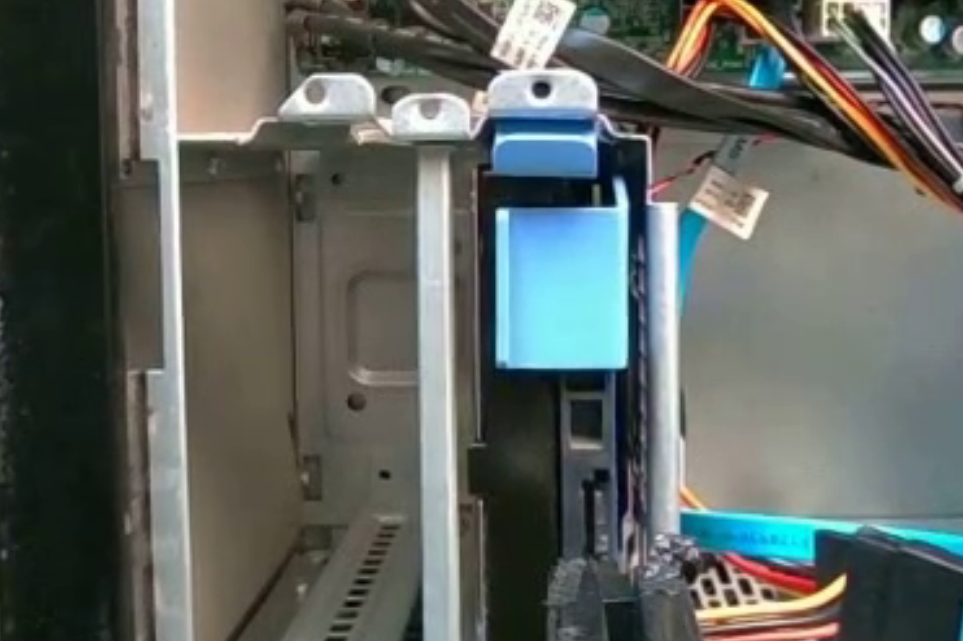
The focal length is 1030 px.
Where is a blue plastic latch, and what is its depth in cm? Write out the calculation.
Pixel: (564, 258)
Edge pixels: (561, 208), (561, 369)
Size in pixels = 369 - 208 = 161 px
Real size ~ 2.6 cm
Depth = focal length * real size / size in pixels = 1030 * 2.6 / 161 = 16.6 cm
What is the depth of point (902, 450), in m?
0.326
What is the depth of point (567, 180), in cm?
16.4
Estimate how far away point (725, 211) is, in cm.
26.5
